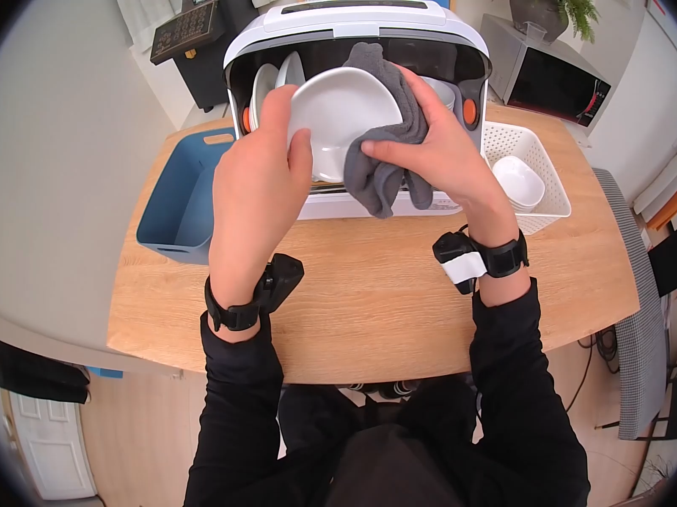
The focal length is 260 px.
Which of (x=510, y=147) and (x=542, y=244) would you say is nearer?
(x=542, y=244)

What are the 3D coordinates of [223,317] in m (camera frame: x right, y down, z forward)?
(-0.095, 0.054, 0.195)

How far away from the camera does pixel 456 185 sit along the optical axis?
188 millimetres

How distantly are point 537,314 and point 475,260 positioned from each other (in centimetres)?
12.2

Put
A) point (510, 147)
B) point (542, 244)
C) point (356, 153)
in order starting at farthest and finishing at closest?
point (510, 147)
point (542, 244)
point (356, 153)

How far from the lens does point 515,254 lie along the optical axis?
201mm

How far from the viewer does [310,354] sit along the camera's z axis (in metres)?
0.340

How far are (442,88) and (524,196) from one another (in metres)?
0.237

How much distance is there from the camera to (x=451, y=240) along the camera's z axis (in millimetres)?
233

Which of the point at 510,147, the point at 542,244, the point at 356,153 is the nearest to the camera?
the point at 356,153

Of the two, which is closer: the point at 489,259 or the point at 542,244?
the point at 489,259

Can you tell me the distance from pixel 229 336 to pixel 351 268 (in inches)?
8.39

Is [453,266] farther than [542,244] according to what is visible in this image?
No

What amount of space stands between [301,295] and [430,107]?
0.979 feet

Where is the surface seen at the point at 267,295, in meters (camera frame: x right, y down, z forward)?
(-0.068, 0.041, 0.240)

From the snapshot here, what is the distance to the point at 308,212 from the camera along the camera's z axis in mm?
418

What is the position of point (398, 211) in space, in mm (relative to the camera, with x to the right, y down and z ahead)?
(99, -69, 418)

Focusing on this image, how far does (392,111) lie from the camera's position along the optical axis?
189 millimetres

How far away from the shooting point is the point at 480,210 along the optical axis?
19.7cm

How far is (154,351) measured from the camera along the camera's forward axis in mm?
359

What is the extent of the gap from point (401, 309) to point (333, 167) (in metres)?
0.221

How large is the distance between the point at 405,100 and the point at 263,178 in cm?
13.0

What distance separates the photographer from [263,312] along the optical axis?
0.266 m
